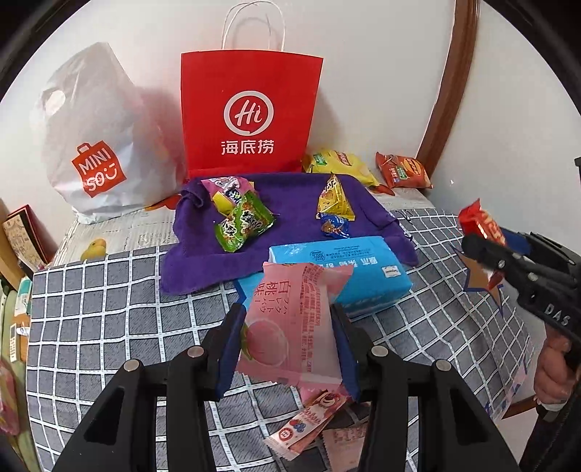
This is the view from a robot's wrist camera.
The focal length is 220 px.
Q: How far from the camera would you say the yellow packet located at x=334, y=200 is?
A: ~14.6 inches
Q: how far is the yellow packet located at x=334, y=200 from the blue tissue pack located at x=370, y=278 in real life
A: ~7.3 inches
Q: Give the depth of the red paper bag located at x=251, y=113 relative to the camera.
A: ~12.5 inches
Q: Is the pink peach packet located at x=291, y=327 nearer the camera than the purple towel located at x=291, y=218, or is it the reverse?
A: The pink peach packet
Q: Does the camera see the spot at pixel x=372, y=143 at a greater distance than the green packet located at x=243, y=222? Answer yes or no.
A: Yes
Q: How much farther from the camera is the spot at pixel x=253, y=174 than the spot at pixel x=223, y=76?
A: ~5.7 inches
